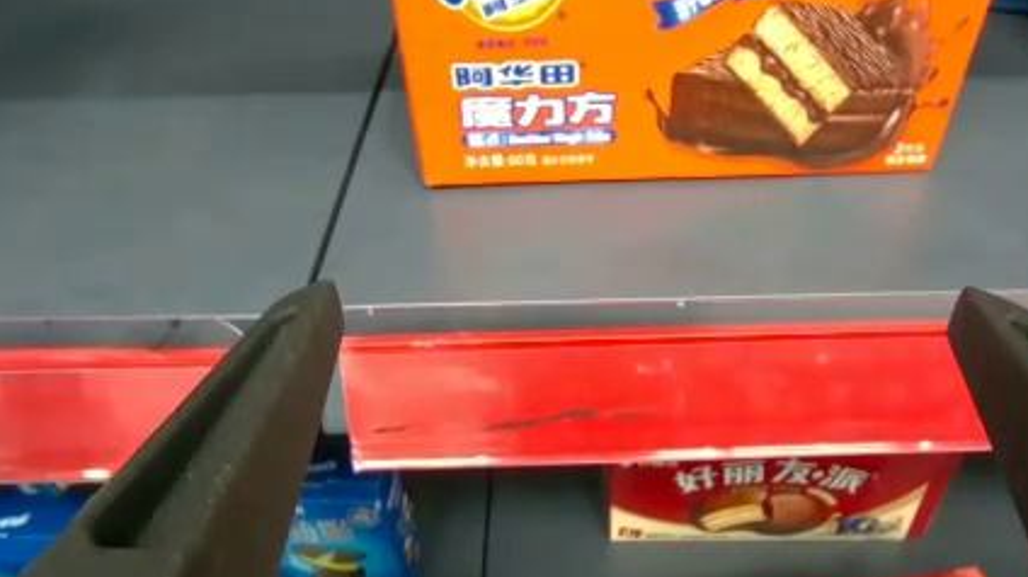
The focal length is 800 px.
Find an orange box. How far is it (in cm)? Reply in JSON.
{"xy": [697, 32], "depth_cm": 22.5}
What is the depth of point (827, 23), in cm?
22.5
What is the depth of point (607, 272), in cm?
22.7
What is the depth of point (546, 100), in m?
0.237
